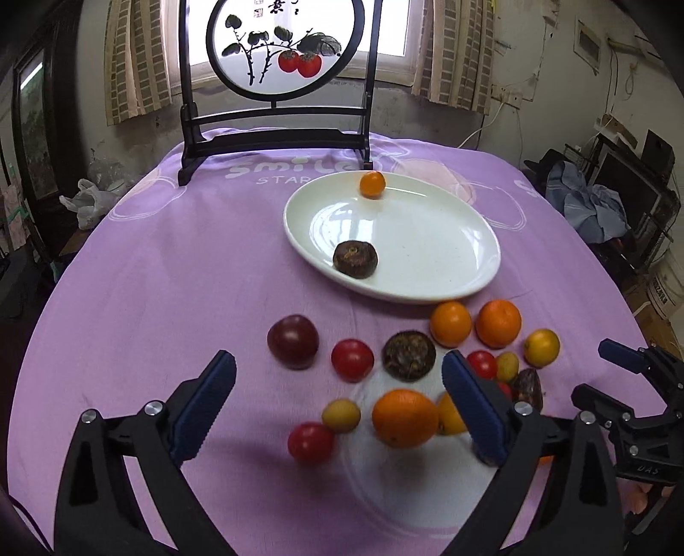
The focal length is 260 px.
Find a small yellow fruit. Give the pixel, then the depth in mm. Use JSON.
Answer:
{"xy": [340, 415], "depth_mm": 154}

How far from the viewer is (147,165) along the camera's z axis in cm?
94.6

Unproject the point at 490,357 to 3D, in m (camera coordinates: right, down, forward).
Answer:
(0.124, 0.062, 0.182)

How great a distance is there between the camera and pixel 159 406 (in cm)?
6.4

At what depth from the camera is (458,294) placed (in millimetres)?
208

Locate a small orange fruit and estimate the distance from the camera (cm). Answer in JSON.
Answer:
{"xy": [372, 183], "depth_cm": 35.0}

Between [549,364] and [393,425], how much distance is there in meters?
0.178

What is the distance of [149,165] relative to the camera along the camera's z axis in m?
0.950

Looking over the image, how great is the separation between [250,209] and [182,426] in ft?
1.039

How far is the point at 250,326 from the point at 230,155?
0.425 meters

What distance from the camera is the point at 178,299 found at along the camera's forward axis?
230 mm

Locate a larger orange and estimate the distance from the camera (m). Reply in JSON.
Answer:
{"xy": [404, 417], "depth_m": 0.140}

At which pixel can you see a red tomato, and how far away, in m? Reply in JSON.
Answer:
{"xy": [310, 442], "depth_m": 0.137}

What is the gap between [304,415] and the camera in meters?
0.172

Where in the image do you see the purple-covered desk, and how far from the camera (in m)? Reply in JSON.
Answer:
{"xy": [141, 273], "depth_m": 0.243}

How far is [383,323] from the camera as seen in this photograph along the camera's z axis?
230 mm

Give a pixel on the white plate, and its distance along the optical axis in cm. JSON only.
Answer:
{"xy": [452, 282], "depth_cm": 26.0}

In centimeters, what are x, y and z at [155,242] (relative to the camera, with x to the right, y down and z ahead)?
(-23.7, -5.0, 27.9)

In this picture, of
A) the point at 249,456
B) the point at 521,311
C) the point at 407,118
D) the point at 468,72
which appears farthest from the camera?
the point at 407,118

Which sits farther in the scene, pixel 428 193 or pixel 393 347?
pixel 428 193

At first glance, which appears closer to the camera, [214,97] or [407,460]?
[407,460]

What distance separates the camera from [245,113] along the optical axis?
39.0 cm

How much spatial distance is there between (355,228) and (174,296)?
0.724 ft
